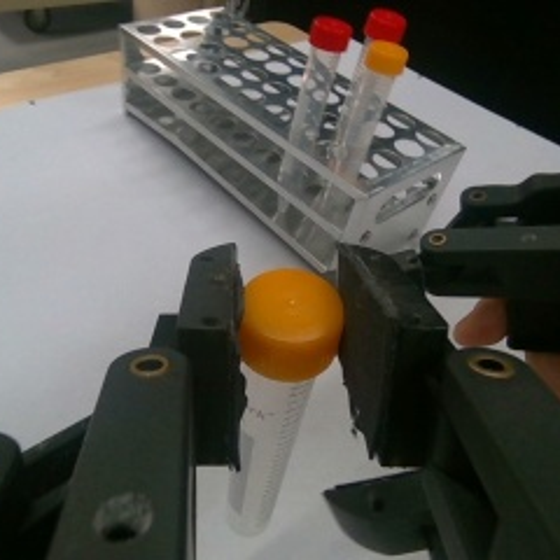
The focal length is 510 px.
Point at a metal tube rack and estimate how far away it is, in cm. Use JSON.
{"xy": [208, 73], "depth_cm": 34.0}
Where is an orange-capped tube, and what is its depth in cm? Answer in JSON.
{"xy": [292, 316], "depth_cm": 8.7}
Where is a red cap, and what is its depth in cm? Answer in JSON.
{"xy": [330, 38], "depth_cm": 25.6}
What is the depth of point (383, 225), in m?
0.304
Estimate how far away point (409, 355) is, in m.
0.073
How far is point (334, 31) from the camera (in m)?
0.255
